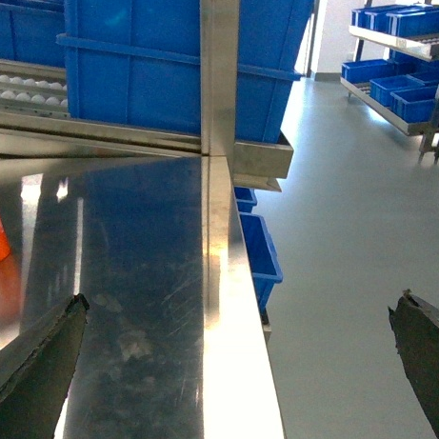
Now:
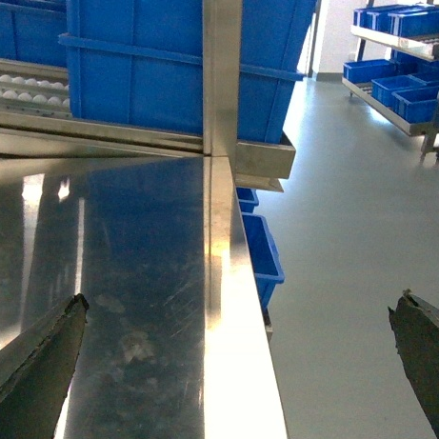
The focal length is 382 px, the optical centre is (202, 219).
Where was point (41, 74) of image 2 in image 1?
[39, 74]
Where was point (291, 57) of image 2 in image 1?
[289, 57]
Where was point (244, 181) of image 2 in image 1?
[242, 181]
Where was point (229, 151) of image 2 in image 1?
[227, 151]
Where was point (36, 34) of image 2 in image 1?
[34, 35]
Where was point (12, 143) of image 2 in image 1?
[11, 143]
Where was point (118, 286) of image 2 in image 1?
[116, 285]
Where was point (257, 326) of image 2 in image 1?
[255, 326]
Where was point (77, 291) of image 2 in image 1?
[76, 291]
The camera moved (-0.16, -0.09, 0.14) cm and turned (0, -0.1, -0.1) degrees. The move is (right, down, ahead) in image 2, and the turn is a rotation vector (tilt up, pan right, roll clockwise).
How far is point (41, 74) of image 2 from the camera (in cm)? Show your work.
In image 1: (39, 74)
Lens distortion: small
Without the rotation = (39, 74) rotated by (0, 0.1, 0.1) degrees = (40, 74)
Shift in x = 40 − 41 = -1 px, too small to triangulate
Depth by eye ≈ 111.9 cm
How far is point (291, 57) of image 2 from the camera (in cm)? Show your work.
In image 1: (289, 57)
Lens distortion: small
Without the rotation = (289, 57) rotated by (0, 0.1, 0.1) degrees = (290, 57)
Shift in x = 290 − 291 = -1 px, too small to triangulate
Depth by eye ≈ 73.1 cm
